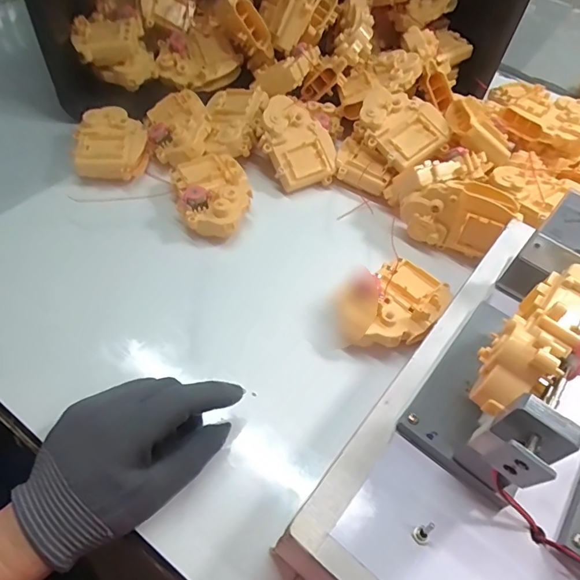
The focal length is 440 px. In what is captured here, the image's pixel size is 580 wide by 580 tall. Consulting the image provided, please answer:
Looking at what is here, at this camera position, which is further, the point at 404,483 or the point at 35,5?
the point at 35,5

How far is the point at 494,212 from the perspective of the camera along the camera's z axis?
15.56 inches

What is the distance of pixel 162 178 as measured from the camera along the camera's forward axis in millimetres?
468

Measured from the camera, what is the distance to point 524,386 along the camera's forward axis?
0.706ft

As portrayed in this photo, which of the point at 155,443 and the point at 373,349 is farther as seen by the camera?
the point at 373,349

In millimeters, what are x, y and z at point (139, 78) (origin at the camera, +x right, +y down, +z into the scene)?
(-178, -250, 521)

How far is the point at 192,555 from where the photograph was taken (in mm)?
273

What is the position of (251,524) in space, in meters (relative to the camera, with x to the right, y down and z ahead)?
(-0.025, 0.153, 0.288)

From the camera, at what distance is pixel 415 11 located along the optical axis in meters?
0.549

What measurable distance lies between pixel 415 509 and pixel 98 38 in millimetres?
543

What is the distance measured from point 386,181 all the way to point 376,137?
4.8 centimetres

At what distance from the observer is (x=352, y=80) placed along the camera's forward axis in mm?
521

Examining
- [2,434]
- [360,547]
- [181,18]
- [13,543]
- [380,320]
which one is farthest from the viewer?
[2,434]

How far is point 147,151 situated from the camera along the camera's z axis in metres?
0.463

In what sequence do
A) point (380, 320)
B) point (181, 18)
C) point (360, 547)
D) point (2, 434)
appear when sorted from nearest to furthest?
point (360, 547)
point (380, 320)
point (181, 18)
point (2, 434)

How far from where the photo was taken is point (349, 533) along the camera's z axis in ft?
0.742

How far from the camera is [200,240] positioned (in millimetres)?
416

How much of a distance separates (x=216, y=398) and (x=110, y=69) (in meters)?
0.409

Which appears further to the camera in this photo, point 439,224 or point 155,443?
point 439,224

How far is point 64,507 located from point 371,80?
49.7cm

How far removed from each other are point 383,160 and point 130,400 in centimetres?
35.1

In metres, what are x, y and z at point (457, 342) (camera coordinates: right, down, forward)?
(0.112, 0.035, 0.295)

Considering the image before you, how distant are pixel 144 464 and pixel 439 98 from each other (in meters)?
0.507
